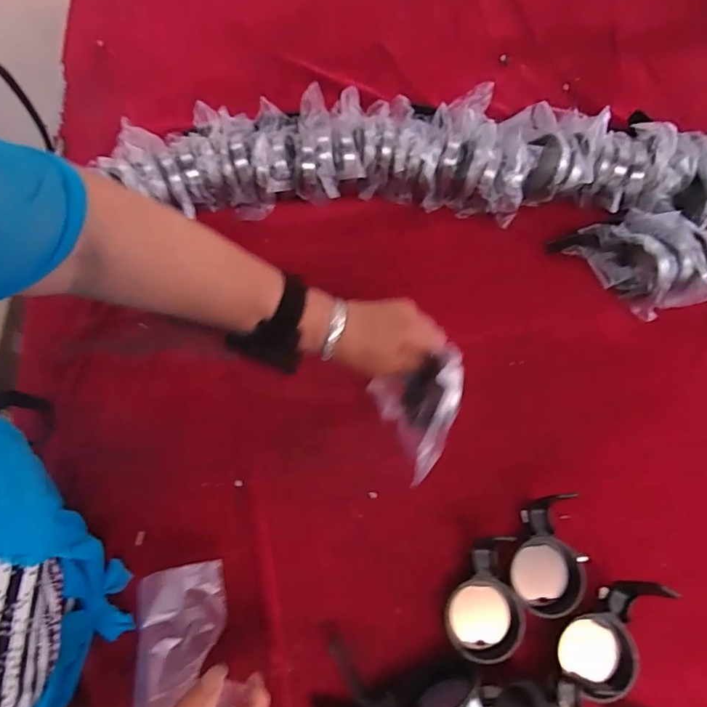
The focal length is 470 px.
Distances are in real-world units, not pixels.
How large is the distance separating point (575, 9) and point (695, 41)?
0.637 ft

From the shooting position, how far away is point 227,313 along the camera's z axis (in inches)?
14.25

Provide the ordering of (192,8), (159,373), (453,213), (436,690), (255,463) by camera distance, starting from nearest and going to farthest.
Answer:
(436,690), (255,463), (159,373), (453,213), (192,8)

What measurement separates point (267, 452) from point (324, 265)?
0.248m

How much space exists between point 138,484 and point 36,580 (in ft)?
0.733

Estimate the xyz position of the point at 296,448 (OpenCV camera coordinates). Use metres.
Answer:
(-0.062, 0.104, 0.497)

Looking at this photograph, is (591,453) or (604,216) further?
(604,216)

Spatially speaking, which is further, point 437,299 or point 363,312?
point 437,299

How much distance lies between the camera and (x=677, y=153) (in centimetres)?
56.0

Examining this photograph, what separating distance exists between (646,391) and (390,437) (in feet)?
1.001

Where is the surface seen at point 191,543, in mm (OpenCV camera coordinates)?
(-165, 195, 465)

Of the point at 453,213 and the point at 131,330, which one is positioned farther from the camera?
the point at 453,213

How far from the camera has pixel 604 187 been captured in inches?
23.07

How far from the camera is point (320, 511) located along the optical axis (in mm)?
478

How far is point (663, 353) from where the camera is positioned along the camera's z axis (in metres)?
0.548

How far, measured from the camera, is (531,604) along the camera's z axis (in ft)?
1.443

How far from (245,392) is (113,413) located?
5.74 inches

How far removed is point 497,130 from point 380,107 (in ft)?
0.523

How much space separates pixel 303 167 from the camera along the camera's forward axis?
58.0 centimetres

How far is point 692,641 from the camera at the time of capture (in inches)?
17.29

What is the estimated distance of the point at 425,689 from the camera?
406mm

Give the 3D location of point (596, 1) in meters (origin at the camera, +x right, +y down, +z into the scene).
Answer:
(0.387, -0.559, 0.775)

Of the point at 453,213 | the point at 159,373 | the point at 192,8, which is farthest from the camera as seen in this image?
the point at 192,8
